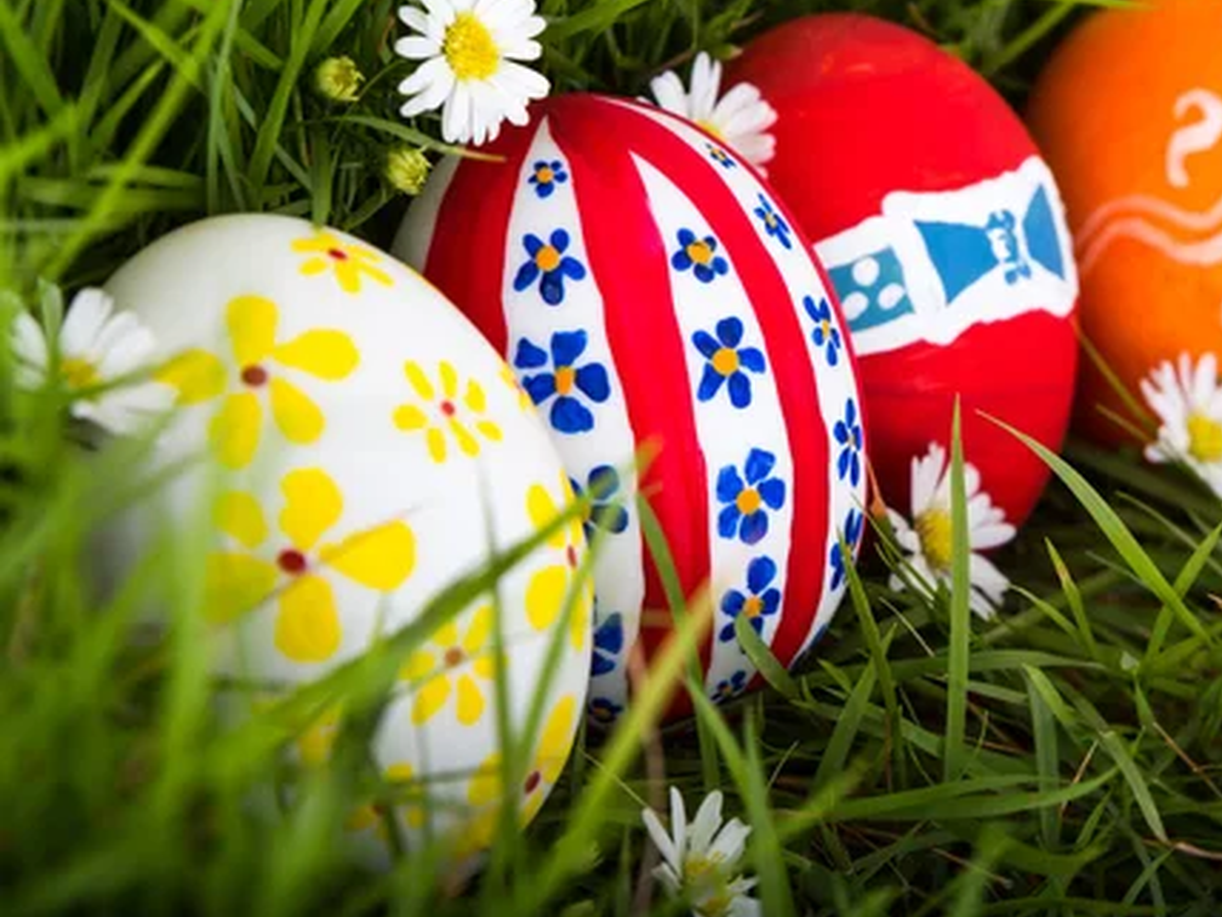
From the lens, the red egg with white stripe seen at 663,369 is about 22.5 cm away.
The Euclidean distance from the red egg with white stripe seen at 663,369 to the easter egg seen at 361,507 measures 3.3 cm.
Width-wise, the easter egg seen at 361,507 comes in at 3.6 cm.
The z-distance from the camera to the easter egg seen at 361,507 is 20.3 cm.
